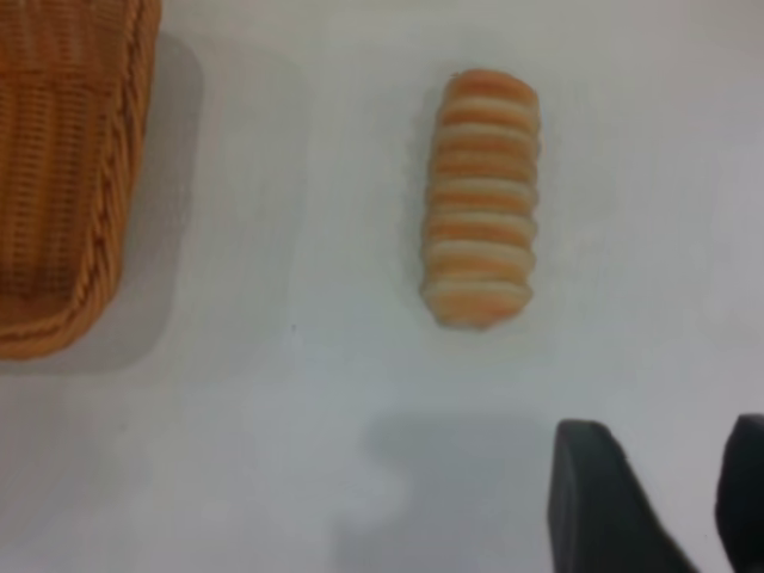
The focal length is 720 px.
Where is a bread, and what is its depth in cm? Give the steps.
Location: (479, 233)
Edge pixels: (475, 327), (485, 71)
Span in the image = √((485 − 475)² + (327 − 71)²) = 256 px
Physical span ≈ 14.4 cm
Depth = focal length × physical span ÷ span in the image = 720 × 14.4 ÷ 256 = 40.5 cm
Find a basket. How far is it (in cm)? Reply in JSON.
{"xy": [75, 56], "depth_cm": 40.2}
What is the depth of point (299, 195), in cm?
42.3
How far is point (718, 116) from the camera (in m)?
0.450
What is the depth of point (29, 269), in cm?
39.3
